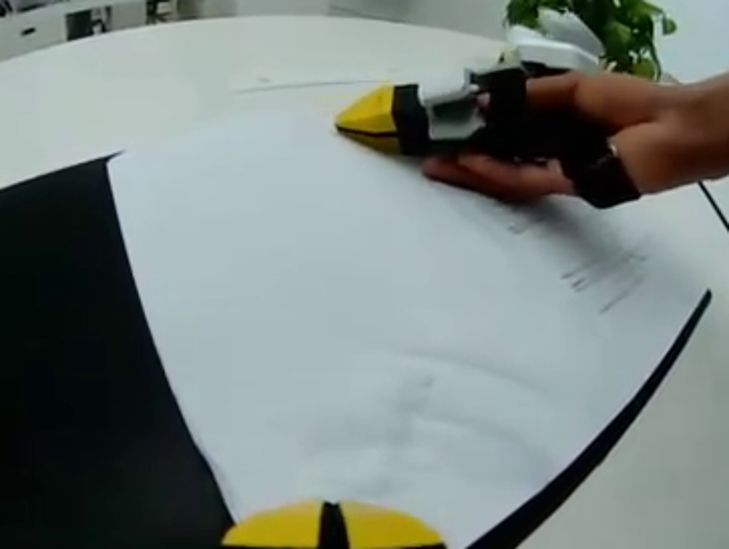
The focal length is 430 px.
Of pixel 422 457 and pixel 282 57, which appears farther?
pixel 282 57

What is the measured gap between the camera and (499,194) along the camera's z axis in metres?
0.28

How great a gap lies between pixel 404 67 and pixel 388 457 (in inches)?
23.39

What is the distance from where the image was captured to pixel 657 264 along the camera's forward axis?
0.27 metres

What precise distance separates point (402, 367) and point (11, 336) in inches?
6.73

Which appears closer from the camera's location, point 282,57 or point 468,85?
point 468,85

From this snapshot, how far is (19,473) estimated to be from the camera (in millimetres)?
97

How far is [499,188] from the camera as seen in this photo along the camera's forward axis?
267mm

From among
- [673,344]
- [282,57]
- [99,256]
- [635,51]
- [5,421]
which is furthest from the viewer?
[635,51]

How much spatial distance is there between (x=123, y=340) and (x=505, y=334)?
0.16 meters

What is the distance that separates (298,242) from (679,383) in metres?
0.23

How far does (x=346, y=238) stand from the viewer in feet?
0.71

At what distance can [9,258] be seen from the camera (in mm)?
169

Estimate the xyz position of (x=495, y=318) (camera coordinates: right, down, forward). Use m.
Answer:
(0.061, 0.020, 0.190)

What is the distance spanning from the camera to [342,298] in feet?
0.61

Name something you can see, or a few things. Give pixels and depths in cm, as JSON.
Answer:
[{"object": "blank page", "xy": [366, 308], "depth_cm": 18.3}, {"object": "potted plant", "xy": [587, 7], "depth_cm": 63.9}]

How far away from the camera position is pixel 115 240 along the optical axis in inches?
7.62

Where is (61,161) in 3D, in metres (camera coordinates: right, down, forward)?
(-0.223, -0.090, 0.250)
